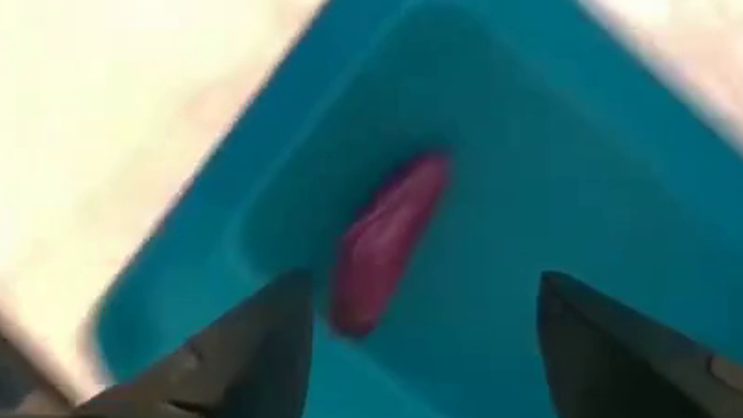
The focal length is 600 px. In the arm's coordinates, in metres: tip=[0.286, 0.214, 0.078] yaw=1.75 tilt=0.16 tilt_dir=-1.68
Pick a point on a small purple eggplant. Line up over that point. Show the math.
Small purple eggplant: at (381, 239)
Where the gripper would land: (446, 177)
Gap right in the image ~ -0.017 m
Gap up in the image ~ -0.016 m
Image right, in the arm's axes = (cos(yaw), sin(yaw)) = (cos(1.75), sin(1.75)) = (-0.178, 0.984)
Image up, in the arm's axes = (-sin(yaw), cos(yaw)) = (-0.984, -0.178)
Move = gap right * image right + gap up * image up = -0.017 * (-0.178, 0.984) + (-0.016) * (-0.984, -0.178) = (0.019, -0.014) m
Target = tip + move = (0.286, 0.214) + (0.019, -0.014) = (0.305, 0.200) m
Distance to move = sqrt(0.019**2 + (-0.014)**2) = 0.024 m
Lined up already (within 0.02 m)? 0.024 >= 0.02, so no
